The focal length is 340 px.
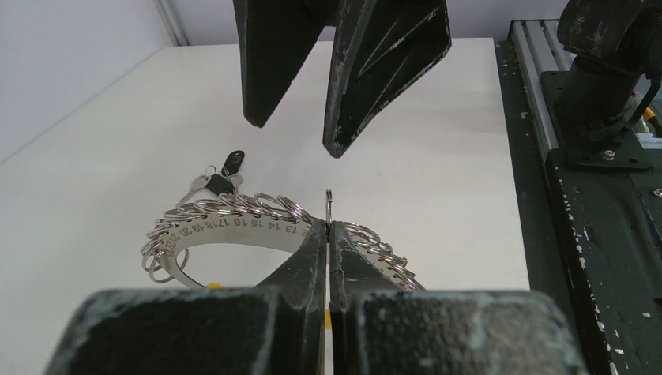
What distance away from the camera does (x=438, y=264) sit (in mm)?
290

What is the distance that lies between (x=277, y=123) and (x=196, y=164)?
4.87 inches

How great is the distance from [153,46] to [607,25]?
79.6cm

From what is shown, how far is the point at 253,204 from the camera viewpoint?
15.4cm

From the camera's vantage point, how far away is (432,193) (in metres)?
0.35

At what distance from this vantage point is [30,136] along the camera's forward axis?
531 mm

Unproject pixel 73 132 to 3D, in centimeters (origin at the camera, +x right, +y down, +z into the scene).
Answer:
(-40.8, -8.8, 53.8)

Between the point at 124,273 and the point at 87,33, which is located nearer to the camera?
the point at 124,273

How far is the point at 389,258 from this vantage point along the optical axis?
160 millimetres

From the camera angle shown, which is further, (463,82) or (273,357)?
(463,82)

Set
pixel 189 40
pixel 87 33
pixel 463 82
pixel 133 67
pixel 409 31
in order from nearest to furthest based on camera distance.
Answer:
pixel 409 31 → pixel 463 82 → pixel 87 33 → pixel 133 67 → pixel 189 40

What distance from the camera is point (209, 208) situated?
6.07 inches

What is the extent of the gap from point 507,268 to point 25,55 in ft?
2.32

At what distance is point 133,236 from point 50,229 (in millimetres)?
111

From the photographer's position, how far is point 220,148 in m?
0.46

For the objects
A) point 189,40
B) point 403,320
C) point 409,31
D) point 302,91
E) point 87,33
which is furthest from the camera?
point 189,40

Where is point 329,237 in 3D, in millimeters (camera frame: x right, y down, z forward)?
(-1, 18, 126)

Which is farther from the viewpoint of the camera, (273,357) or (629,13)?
(629,13)

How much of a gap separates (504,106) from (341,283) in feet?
1.51

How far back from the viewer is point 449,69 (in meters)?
0.53

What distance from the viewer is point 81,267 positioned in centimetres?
34.0

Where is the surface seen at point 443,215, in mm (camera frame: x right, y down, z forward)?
(108, 27, 326)

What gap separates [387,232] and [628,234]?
0.659ft
